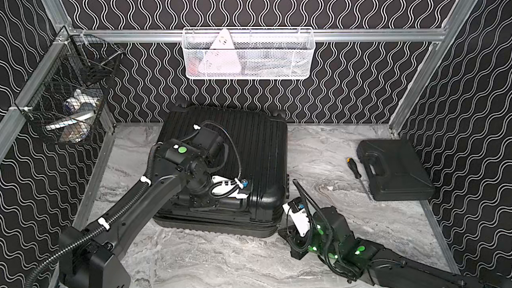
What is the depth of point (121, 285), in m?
0.470
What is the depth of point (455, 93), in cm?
91.8
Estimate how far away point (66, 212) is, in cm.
96.9
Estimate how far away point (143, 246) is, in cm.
90.7
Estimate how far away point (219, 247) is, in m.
0.905
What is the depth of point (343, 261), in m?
0.640
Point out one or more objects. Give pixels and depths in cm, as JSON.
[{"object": "silver items in black basket", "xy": [79, 109], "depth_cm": 87.5}, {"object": "black handled screwdriver", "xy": [353, 165], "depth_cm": 107.9}, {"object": "black plastic tool case", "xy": [394, 169], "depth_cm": 102.0}, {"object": "aluminium frame crossbar", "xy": [77, 34], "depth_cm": 92.7}, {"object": "pink triangular card", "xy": [222, 58], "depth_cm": 88.5}, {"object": "black wire corner basket", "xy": [65, 103], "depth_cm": 85.5}]
